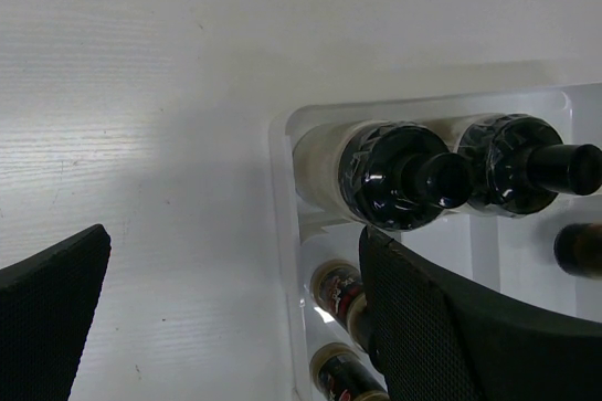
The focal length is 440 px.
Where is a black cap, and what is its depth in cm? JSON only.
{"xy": [566, 168], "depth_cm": 20.3}
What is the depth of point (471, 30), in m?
0.34
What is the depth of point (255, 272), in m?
0.33
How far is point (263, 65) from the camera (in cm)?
31.5
